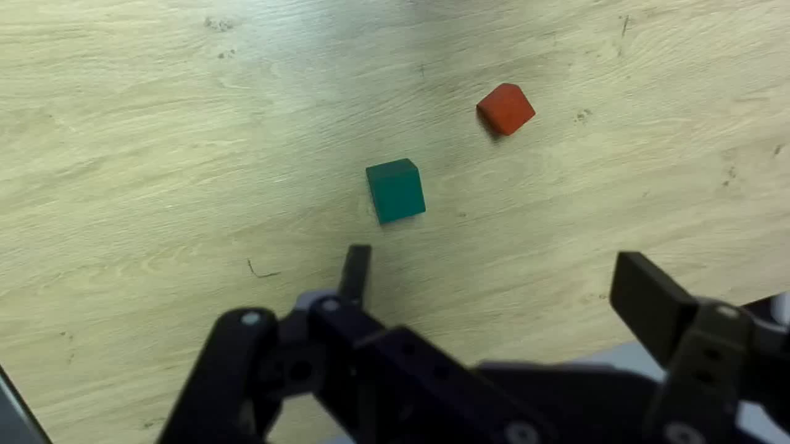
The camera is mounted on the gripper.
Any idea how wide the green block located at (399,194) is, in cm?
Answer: 5.5
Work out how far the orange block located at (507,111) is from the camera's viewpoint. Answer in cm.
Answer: 48.4
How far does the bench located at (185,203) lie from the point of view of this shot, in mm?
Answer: 478
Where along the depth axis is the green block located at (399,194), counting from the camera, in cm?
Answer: 47.7
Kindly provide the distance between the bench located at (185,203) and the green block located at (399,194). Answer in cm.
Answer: 22.6
